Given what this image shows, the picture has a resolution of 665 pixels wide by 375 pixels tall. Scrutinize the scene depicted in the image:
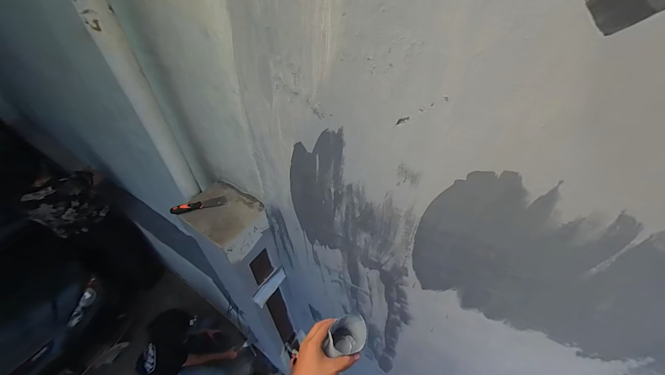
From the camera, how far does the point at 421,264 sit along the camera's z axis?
30.28 inches

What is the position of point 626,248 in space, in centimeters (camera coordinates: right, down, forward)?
(46.0, 9.5, 44.5)

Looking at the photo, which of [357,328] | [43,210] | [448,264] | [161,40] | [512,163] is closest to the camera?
[512,163]

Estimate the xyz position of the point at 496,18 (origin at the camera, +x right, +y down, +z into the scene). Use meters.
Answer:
(0.210, -0.216, 0.365)

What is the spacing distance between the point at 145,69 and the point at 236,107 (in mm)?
314

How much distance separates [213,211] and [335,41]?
841 mm

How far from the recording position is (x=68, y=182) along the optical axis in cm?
206.6

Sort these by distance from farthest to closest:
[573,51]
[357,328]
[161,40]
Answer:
[161,40] > [357,328] > [573,51]

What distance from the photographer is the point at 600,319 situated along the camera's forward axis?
0.54 meters

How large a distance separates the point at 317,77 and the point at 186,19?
1.270ft

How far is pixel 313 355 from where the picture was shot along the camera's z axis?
0.52 meters

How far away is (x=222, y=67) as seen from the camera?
0.77 metres

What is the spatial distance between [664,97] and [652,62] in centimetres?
4.5

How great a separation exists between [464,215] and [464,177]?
0.09 m

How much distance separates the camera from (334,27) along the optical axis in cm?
49.6

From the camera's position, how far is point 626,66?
0.33 metres

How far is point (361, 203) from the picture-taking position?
29.79 inches

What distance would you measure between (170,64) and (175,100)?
13.7cm

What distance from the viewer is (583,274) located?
20.14 inches

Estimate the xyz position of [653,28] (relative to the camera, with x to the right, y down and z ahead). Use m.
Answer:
(0.343, -0.169, 0.303)

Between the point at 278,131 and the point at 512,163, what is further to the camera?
the point at 278,131

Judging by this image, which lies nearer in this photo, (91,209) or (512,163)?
(512,163)

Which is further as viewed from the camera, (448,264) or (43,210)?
(43,210)
